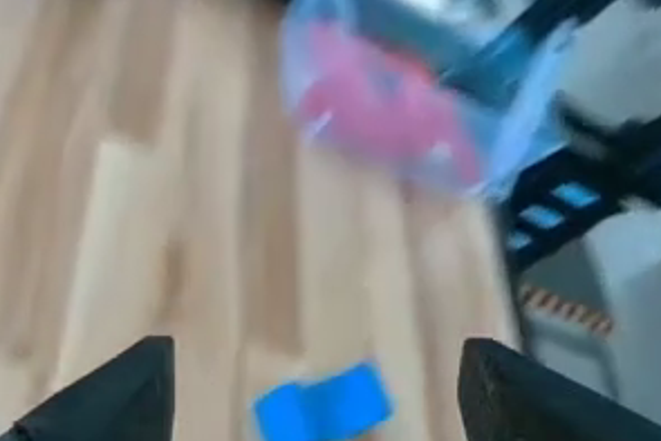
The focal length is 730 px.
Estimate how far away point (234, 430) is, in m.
0.346
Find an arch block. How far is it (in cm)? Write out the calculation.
Pixel: (321, 408)
Endpoints: (258, 431), (384, 389)
Apparent size = √((384 − 258)² + (431 − 389)²) = 133 px
True size ≈ 6.6 cm
Distance = focal length × true size ÷ apparent size = 730 × 6.6 ÷ 133 = 36.2 cm
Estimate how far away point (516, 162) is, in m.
0.542
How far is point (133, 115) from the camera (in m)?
0.414
